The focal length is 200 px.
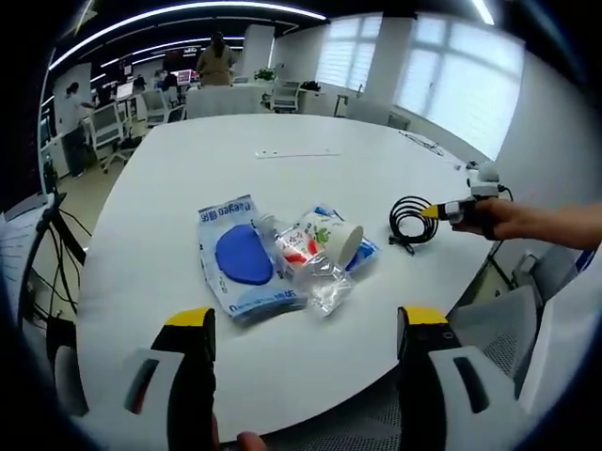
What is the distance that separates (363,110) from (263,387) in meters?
1.977

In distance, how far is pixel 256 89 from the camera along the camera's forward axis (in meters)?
0.983

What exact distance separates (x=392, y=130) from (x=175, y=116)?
2.648 meters

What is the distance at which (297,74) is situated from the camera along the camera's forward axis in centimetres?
413.8

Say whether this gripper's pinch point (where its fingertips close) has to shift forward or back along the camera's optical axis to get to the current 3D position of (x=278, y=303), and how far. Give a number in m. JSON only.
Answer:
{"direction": "forward", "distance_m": 0.104}

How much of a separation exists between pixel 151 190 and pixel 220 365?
40.8 centimetres

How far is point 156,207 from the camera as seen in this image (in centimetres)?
32.7

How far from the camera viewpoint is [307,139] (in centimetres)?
72.7

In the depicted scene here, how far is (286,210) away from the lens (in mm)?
386

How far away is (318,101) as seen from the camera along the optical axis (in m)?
3.000

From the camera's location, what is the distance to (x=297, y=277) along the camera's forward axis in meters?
0.241

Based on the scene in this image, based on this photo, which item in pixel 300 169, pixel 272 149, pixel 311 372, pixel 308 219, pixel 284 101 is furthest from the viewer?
pixel 284 101

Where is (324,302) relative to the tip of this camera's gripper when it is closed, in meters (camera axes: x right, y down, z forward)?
(0.024, 0.048, 0.113)

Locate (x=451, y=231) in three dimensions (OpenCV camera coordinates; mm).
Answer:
(408, 22, 450)

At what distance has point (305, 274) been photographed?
238 millimetres

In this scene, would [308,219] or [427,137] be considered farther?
[427,137]

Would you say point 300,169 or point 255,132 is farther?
point 255,132

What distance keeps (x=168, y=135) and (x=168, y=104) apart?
6.457ft

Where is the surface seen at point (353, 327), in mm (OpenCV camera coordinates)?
(62, 138, 234)

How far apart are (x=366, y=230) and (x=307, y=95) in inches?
131.26

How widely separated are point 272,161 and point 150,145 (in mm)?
523

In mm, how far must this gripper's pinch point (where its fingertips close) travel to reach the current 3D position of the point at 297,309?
134

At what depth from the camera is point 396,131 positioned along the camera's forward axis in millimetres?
1393

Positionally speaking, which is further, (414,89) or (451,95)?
(414,89)

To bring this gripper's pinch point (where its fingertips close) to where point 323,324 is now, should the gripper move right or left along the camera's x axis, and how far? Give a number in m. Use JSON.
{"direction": "right", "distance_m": 0.024}

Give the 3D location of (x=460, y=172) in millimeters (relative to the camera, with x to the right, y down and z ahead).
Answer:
(1038, -348, 1013)

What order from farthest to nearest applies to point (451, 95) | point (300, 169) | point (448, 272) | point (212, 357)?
point (451, 95)
point (300, 169)
point (448, 272)
point (212, 357)
